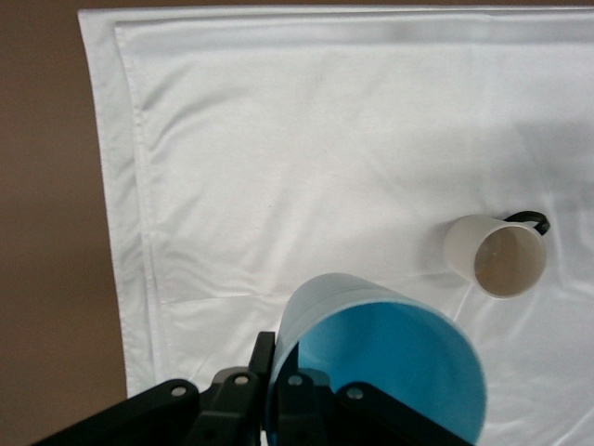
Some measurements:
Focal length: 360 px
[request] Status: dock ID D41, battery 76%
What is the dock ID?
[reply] D41
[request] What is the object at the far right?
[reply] A white mug with a dark handle
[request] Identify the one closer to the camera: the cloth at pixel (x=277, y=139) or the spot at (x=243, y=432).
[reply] The spot at (x=243, y=432).
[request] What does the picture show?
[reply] A black gripper holds a cup with a blue inside over a white cloth, with a smaller white mug lying nearby.
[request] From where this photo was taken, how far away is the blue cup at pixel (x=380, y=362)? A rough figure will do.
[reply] Approximately 8 inches.
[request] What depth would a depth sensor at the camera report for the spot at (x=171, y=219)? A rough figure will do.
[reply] Approximately 19 inches.
